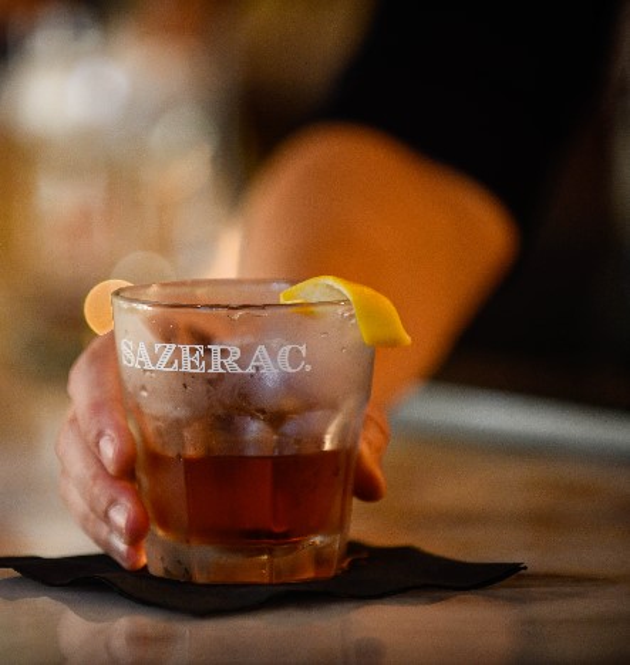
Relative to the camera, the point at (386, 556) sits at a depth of 644 mm.
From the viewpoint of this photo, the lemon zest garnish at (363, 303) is 607 mm away.
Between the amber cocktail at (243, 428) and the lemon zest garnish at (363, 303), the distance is 56 mm.
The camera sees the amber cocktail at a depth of 602 mm.
